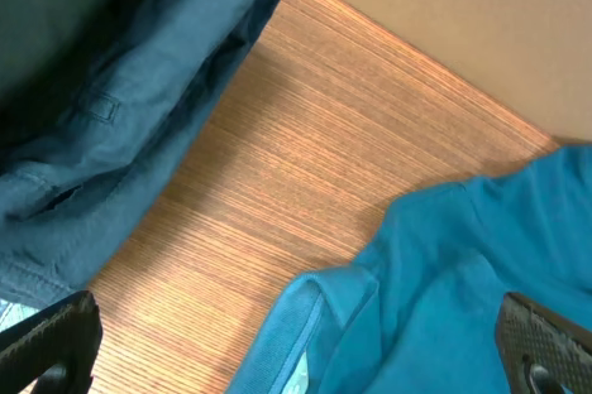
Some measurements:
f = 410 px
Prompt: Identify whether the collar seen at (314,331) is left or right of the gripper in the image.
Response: Right.

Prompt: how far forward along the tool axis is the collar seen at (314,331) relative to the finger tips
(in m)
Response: 0.141 m.

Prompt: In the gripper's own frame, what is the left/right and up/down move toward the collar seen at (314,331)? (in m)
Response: Right 0.010 m; down 0.162 m.

